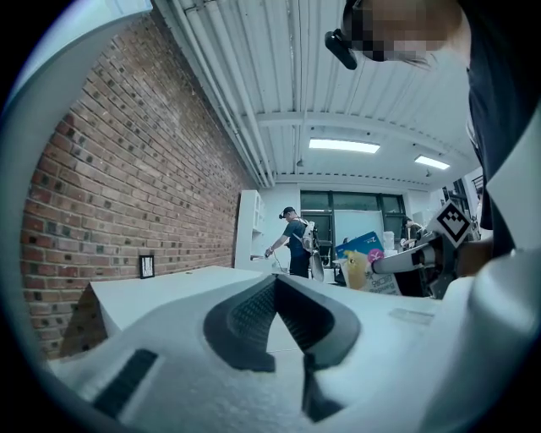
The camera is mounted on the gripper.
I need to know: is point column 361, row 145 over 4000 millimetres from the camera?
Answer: no
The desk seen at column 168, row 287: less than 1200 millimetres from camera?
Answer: yes
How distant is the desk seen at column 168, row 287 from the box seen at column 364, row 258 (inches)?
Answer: About 37.3 inches.
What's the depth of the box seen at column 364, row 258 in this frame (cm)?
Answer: Around 19.4 centimetres.
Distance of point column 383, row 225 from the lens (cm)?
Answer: 324.6 centimetres or so.
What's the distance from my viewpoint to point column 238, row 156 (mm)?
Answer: Approximately 2146 millimetres.
